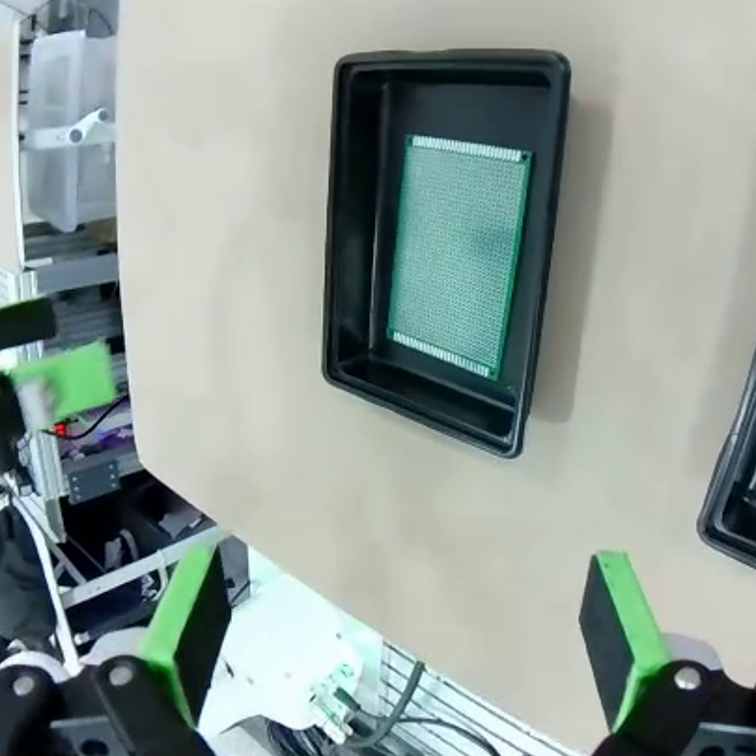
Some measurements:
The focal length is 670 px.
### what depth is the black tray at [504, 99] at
Around 30.6 centimetres.

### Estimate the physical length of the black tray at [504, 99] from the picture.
Approximately 19.0 centimetres.

